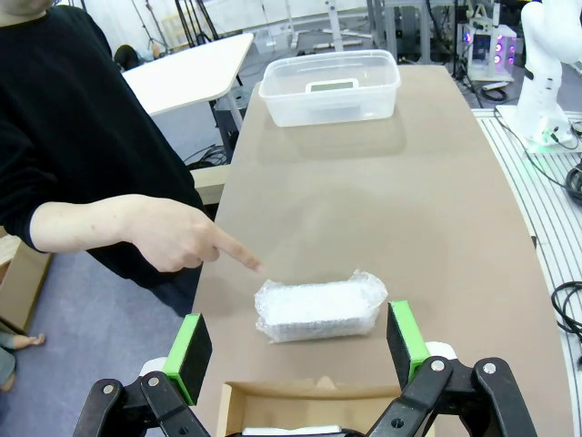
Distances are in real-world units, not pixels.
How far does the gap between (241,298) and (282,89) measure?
1.910 feet

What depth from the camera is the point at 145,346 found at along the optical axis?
4.955 ft

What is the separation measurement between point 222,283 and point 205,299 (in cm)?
4.0

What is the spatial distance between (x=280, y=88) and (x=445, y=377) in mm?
866

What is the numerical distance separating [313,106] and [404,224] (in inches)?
13.74

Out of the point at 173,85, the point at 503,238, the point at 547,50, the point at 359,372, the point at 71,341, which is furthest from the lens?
the point at 71,341

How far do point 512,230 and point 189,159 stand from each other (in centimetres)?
220.3

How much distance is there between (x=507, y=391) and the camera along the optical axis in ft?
0.24

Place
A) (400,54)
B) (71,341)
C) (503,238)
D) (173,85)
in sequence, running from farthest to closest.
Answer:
(400,54)
(71,341)
(173,85)
(503,238)

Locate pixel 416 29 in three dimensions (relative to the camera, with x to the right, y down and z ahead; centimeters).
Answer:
(102.4, -162.6, 231.1)

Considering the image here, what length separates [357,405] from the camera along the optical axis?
0.39 m

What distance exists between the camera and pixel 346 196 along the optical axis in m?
0.62

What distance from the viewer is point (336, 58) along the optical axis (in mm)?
804

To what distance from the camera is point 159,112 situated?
1.03m

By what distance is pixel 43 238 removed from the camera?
0.39 m

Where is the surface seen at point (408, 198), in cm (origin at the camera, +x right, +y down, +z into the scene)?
(21.2, -4.6, 59.0)

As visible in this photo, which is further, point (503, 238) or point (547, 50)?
point (547, 50)

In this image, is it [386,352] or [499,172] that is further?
[499,172]

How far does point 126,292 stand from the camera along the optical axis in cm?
173.6

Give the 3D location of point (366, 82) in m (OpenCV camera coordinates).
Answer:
(0.192, -0.382, 0.825)

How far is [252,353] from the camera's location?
0.47 metres

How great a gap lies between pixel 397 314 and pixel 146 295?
1835mm
